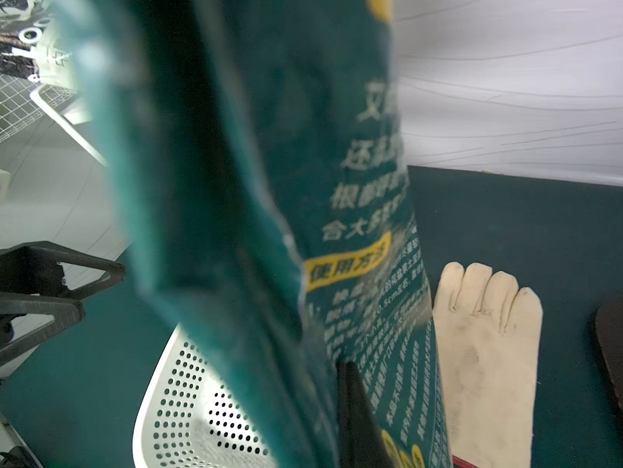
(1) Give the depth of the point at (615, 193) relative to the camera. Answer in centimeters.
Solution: ~42.6 centimeters
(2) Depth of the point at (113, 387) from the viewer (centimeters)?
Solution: ~49.5 centimeters
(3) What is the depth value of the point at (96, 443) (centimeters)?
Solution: ~44.5 centimeters
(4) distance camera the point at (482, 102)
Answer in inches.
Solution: ~18.1 inches
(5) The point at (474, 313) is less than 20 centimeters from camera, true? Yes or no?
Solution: no
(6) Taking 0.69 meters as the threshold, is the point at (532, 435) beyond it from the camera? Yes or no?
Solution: no
